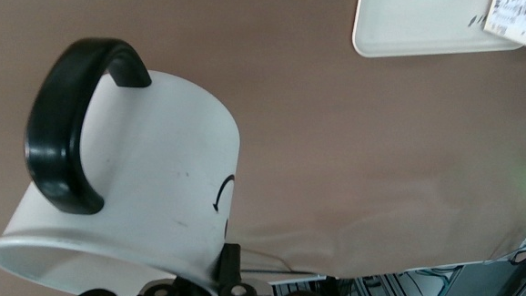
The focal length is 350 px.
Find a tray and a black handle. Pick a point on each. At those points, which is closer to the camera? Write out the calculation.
Tray: at (417, 17), depth ~ 51.4 cm
Black handle: at (62, 127), depth ~ 9.2 cm
Compare the depths: 9.2 < 51.4
Answer: black handle
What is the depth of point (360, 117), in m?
0.603
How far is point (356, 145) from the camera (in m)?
0.636
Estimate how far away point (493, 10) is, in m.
0.508
